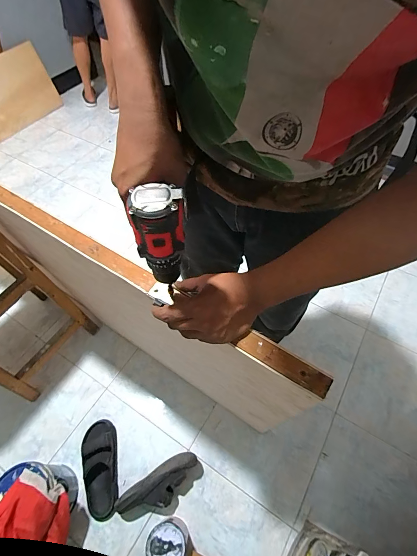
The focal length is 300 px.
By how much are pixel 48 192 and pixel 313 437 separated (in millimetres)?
1956

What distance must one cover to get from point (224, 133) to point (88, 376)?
1159 millimetres

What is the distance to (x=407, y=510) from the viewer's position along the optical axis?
95.0 centimetres

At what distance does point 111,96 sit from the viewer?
2273 mm

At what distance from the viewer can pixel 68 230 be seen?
1.820 feet

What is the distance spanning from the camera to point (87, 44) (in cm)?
213.8

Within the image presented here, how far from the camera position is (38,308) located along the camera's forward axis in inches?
55.86

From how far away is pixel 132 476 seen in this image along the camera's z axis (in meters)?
1.028

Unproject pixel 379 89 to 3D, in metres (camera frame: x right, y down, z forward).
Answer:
(0.150, -0.165, 0.261)

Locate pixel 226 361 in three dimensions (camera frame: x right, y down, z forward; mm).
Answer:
(33, 151, 537)

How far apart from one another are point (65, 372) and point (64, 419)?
18.0cm

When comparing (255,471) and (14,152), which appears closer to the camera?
(255,471)

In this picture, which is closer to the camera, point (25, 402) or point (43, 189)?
point (25, 402)

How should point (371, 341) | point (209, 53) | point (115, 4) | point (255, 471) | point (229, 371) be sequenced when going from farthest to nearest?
point (371, 341), point (255, 471), point (229, 371), point (115, 4), point (209, 53)

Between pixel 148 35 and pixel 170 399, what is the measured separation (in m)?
1.087

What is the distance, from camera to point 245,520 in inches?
37.78

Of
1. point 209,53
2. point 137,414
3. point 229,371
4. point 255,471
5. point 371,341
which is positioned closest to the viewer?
point 209,53

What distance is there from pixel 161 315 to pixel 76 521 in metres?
0.982

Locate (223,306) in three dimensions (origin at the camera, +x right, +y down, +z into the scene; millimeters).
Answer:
(21, 38, 400)

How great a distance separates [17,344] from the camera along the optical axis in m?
1.326

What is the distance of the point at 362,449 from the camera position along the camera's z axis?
1062 millimetres

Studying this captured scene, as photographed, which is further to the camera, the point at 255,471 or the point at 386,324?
the point at 386,324

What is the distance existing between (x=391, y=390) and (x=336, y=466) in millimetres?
376
